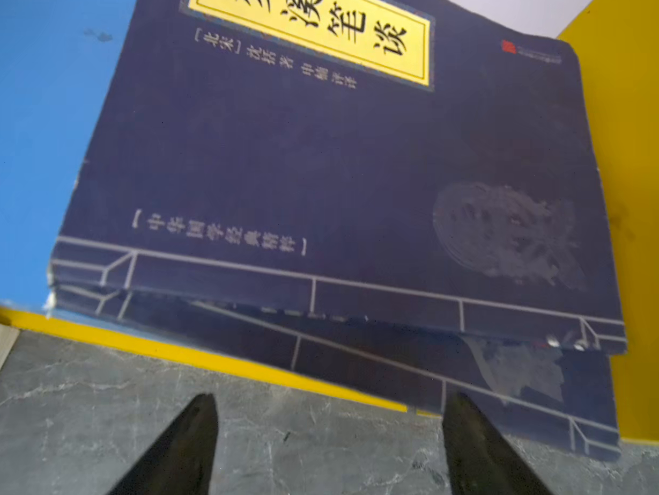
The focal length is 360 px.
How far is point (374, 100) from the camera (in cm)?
13.2
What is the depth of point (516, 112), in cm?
15.0
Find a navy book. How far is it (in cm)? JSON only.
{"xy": [340, 157], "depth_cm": 12.0}
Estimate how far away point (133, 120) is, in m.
0.106
